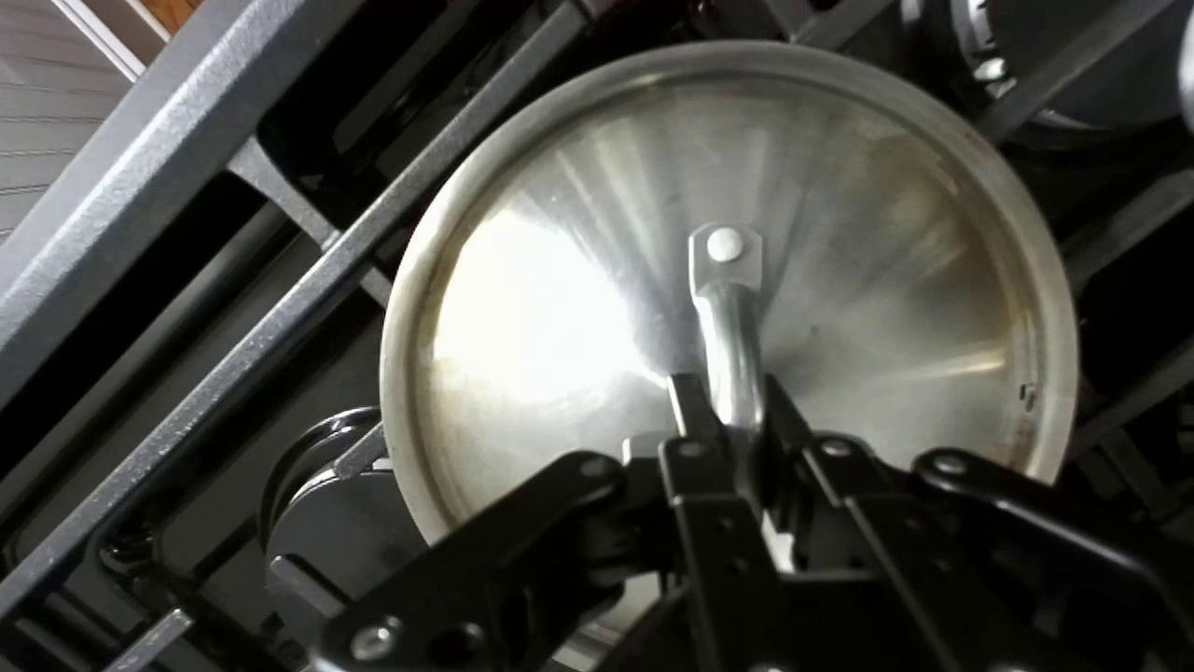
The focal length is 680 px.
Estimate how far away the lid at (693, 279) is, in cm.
17.5
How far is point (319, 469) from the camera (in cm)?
28.8
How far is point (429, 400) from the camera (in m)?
0.19
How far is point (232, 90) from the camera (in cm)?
19.8
